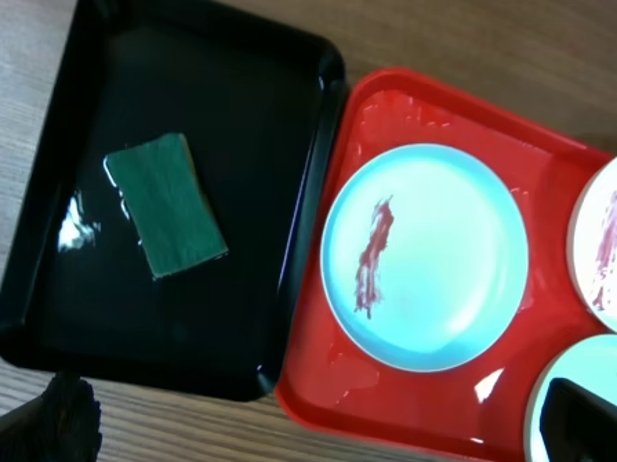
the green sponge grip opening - 50 mm
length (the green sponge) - 90 mm
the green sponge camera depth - 309 mm
